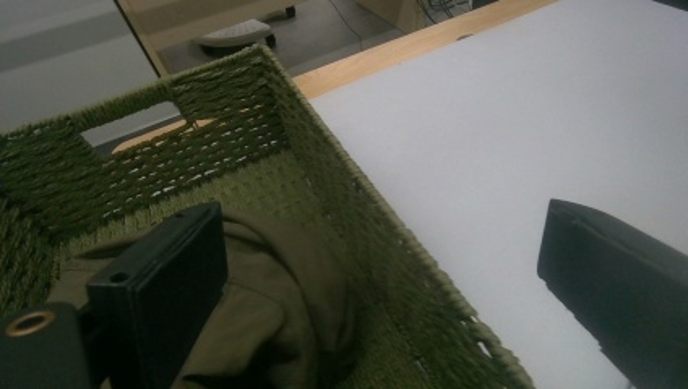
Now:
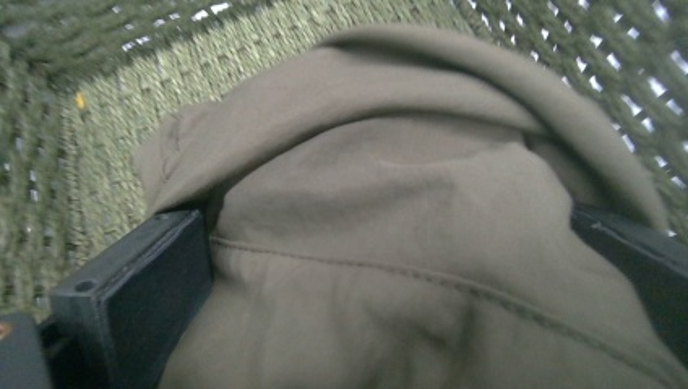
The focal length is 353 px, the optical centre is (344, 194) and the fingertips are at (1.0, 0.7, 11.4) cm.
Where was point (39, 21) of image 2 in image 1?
[55, 205]
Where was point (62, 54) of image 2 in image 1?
[63, 222]
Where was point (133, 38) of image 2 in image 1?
[111, 209]
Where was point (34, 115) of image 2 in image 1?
[36, 261]
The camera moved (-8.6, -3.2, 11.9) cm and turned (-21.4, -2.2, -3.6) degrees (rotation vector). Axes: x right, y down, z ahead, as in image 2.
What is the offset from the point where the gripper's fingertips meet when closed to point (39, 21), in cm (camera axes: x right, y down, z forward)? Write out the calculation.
Same point in image 1: (55, 205)
Lens distortion: small
With the camera's turn undone = (55, 205) rotated by (21.4, 2.2, 3.6) degrees = (62, 51)
Disparity in y = 51 − 21 = 30 px
Pixels from centre = 51 − 194 = -143 px
Depth = (focal length × move down − pixels from centre × move ahead) ÷ disparity = (353 × (-3.2) − (-143) × 11.9) ÷ 30 = (-1129.6 − (-1701.7)) ÷ 30 = 572.1 ÷ 30 = 19.1 cm
Right of the camera = (x − centre x) × depth ÷ focal length = (39 − 344) × 19.1 ÷ 353 = -16.5 cm
Down from the camera = (y − centre y) × depth ÷ focal length = (21 − 194) × 19.1 ÷ 353 = -9.4 cm
From the fingertips = (right, down, depth) − fingertips = (-16.5, -9.4, 19.1) − (1.0, 0.7, 11.4) = (-17.5, -10.1, 7.7) cm
Is that point where the fingertips would close? no
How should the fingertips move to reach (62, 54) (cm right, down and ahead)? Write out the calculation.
Same point in image 1: (63, 222)
Lens distortion: small
With the camera's turn undone = (63, 222) rotated by (21.4, 2.2, 3.6) degrees = (74, 70)
Disparity in y = 70 − 54 = 16 px
Pixels from centre = 70 − 194 = -124 px
Depth = (focal length × move down − pixels from centre × move ahead) ÷ disparity = (353 × (-3.2) − (-124) × 11.9) ÷ 16 = (-1129.6 − (-1475.6)) ÷ 16 = 346 ÷ 16 = 21.6 cm
Right of the camera ≈ -17.5 cm
Down from the camera ≈ -8.7 cm
From the fingertips = (right, down, depth) − fingertips = (-17.5, -8.7, 21.6) − (1.0, 0.7, 11.4) = (-18.5, -9.4, 10.2) cm
Is that point where the fingertips would close? no
